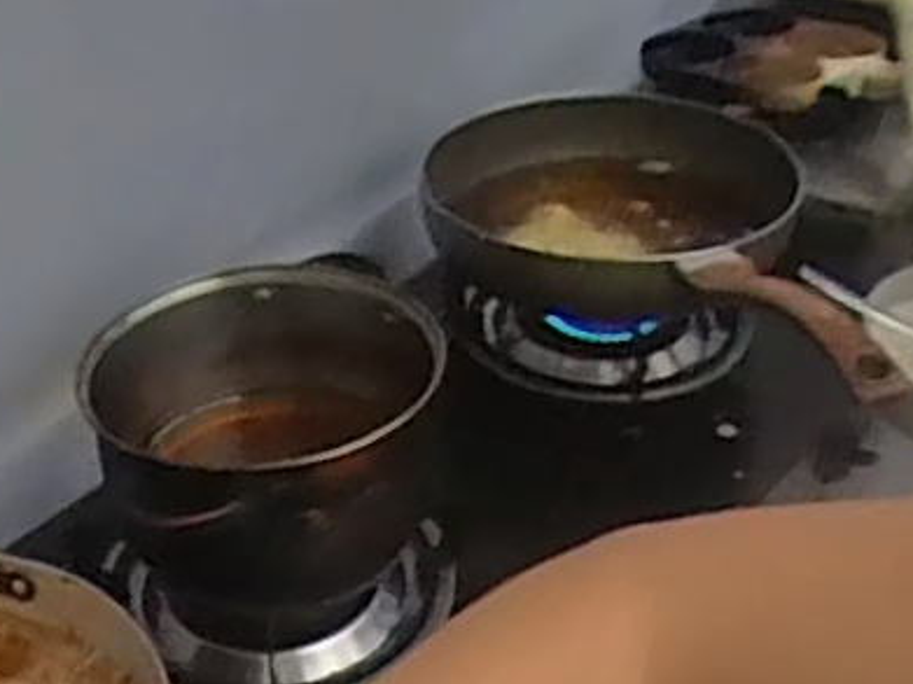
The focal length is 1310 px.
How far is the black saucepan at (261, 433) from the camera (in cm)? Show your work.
Endpoints: (77, 408), (441, 408)
Real size ≈ 22.7 cm
Size in pixels = 441 − 77 = 364 px
Depth = focal length × real size ÷ size in pixels = 1310 × 22.7 ÷ 364 = 81.7 cm
